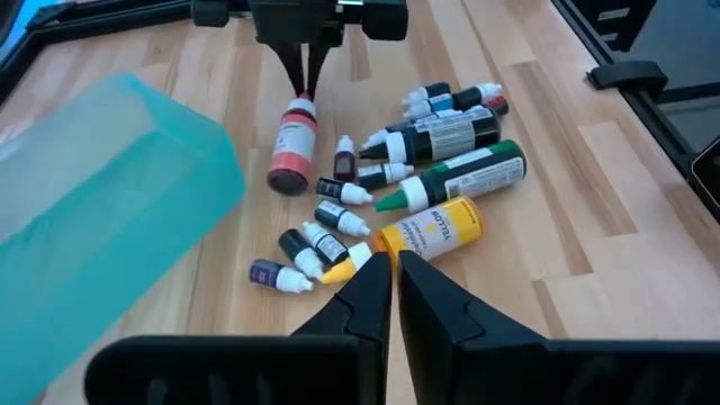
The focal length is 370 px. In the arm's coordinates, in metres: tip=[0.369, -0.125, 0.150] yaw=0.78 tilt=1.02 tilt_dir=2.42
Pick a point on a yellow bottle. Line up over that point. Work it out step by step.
Yellow bottle: at (443, 226)
Where the gripper would land: (404, 385)
Gap right in the image ≈ 0.033 m
Gap up in the image ≈ 0.092 m
Image right, in the arm's axes = (cos(yaw), sin(yaw)) = (cos(0.78), sin(0.78)) = (0.711, 0.703)
Image up, in the arm's axes = (-sin(yaw), cos(yaw)) = (-0.703, 0.711)
Move = gap right × image right + gap up × image up = 0.033 × (0.711, 0.703) + 0.092 × (-0.703, 0.711) = (-0.041, 0.089) m
Goal = tip + move = (0.369, -0.125) + (-0.041, 0.089) = (0.328, -0.036) m
Length of the move = √((-0.041)² + 0.089²) = 0.098 m
Lined up to begin with (within 0.02 m)? 0.098 ≥ 0.02, so no
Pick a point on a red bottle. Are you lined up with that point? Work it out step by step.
Red bottle: at (343, 170)
Where the gripper would land: (404, 385)
Gap right in the image ≈ -0.040 m
Gap up in the image ≈ 0.164 m
Image right, in the arm's axes = (cos(yaw), sin(yaw)) = (cos(0.78), sin(0.78)) = (0.711, 0.703)
Image up, in the arm's axes = (-sin(yaw), cos(yaw)) = (-0.703, 0.711)
Move = gap right × image right + gap up × image up = -0.040 × (0.711, 0.703) + 0.164 × (-0.703, 0.711) = (-0.144, 0.088) m
Goal = tip + move = (0.369, -0.125) + (-0.144, 0.088) = (0.225, -0.037) m
Length of the move = √((-0.144)² + 0.088²) = 0.169 m
Lined up (within 0.02 m)? 0.169 ≥ 0.02, so no
